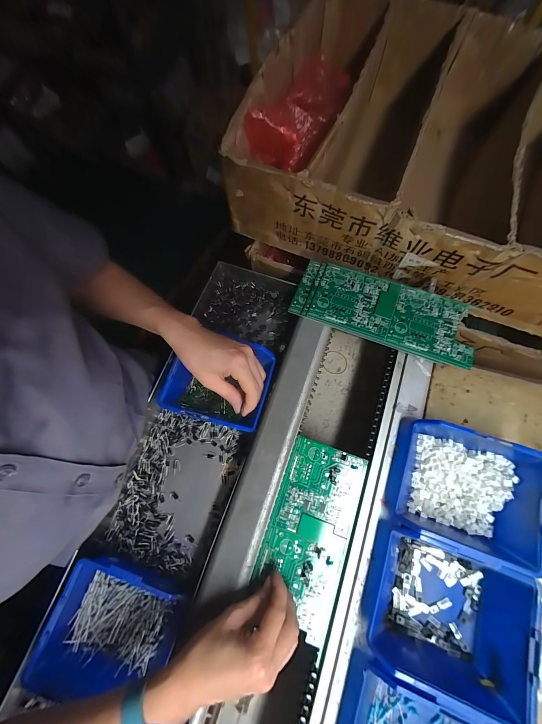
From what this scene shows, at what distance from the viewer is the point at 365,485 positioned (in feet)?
1.114

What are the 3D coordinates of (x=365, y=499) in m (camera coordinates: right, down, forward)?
(0.114, 0.166, 0.334)

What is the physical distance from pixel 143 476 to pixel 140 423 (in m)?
0.085

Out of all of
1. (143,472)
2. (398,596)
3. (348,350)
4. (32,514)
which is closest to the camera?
(32,514)

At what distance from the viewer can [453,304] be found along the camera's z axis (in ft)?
1.230

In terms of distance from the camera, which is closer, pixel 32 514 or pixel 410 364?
pixel 32 514

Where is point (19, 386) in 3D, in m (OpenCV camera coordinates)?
(-0.179, 0.018, 0.197)

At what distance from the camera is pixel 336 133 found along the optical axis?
0.372 metres

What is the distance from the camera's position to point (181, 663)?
0.809 feet

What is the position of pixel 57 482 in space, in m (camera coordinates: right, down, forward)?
(-0.165, 0.093, 0.214)

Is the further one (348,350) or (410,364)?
(348,350)

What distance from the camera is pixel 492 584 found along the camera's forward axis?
0.302 metres

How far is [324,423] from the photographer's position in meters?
0.463

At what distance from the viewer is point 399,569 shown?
31.6 cm

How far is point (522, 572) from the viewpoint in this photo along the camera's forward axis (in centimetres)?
26.0

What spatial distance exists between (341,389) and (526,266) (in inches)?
11.32

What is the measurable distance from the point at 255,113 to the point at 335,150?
0.125 metres

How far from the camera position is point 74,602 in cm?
32.0

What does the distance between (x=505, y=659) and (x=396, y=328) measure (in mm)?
351

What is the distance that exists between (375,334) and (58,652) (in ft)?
1.697

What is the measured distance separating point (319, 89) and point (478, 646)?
74.6cm

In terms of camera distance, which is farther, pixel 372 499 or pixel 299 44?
pixel 299 44

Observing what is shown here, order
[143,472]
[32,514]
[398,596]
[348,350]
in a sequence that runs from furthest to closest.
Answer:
[348,350] > [143,472] > [398,596] > [32,514]
